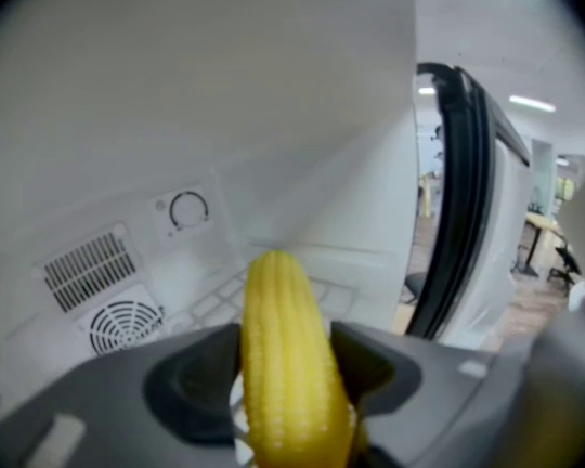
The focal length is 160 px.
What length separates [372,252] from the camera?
0.136m

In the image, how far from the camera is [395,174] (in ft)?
0.349

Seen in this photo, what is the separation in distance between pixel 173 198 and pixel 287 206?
0.107 m

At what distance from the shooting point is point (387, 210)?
118 mm

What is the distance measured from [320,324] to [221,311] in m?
0.105

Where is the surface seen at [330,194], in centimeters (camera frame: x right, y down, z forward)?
(3.3, -3.4, 13.6)

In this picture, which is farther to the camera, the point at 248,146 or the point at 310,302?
the point at 248,146

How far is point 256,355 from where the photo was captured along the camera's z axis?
6.5 cm

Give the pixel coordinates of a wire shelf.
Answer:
(213, 296)

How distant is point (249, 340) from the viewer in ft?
0.233

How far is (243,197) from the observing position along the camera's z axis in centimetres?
17.1

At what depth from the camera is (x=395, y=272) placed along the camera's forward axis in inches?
5.15

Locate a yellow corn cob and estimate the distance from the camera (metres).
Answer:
(288, 384), 0.055 metres

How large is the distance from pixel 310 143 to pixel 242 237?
0.418 ft

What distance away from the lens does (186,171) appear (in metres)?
0.128

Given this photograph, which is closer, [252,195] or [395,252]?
[395,252]

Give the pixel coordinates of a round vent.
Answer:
(124,326)

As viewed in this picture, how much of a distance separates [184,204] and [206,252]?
0.054m

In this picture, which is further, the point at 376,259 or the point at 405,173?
the point at 376,259

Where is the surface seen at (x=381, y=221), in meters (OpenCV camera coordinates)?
(0.072, -0.011, 0.123)
